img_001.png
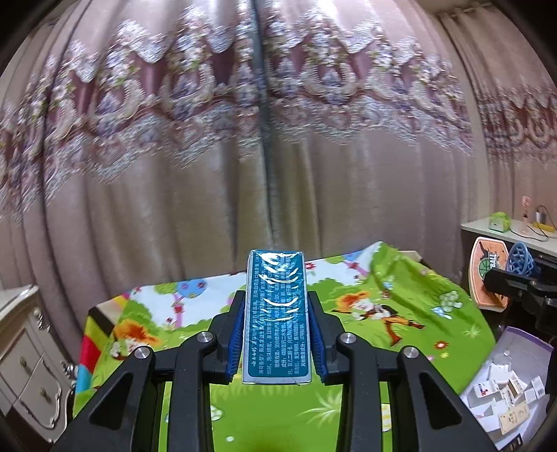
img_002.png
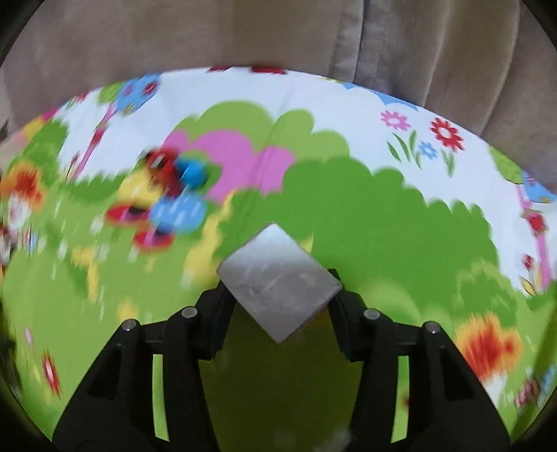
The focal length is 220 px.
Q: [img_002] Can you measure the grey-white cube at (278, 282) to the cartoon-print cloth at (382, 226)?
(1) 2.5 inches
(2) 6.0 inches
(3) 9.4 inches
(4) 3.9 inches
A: (4)
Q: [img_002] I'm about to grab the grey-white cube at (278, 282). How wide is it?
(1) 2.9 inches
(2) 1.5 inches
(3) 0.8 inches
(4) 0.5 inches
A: (2)
